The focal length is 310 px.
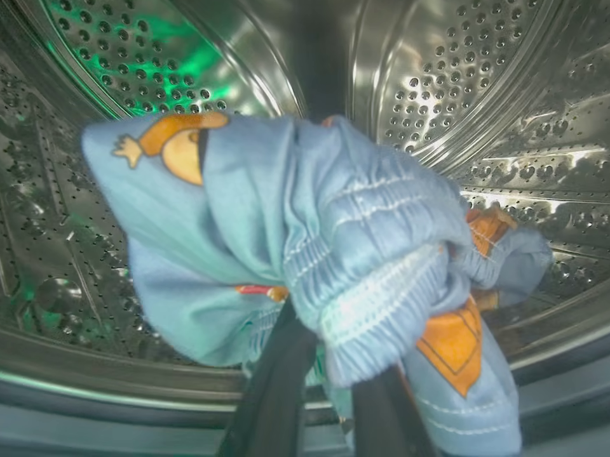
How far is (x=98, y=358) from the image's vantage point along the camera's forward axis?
0.181 m

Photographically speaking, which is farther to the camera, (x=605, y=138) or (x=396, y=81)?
(x=396, y=81)

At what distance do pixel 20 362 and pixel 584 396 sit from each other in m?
0.241

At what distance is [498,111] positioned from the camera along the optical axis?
0.898 ft

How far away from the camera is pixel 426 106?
29.2cm

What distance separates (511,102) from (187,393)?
13.31 inches

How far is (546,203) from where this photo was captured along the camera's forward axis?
0.236 meters

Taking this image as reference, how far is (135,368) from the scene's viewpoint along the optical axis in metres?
0.184

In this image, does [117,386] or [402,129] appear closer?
[117,386]

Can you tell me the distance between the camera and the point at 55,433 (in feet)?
0.438

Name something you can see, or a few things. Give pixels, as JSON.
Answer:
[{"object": "garment", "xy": [311, 241]}]

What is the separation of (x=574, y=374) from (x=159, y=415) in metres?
0.186

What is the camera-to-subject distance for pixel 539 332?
139mm

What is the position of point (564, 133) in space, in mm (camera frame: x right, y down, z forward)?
(214, -78, 231)

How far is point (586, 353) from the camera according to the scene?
4.49 inches

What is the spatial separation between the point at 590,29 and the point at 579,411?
0.889 ft

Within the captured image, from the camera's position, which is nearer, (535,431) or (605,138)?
(535,431)

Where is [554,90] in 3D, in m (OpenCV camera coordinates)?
(0.211, -0.117, 0.236)
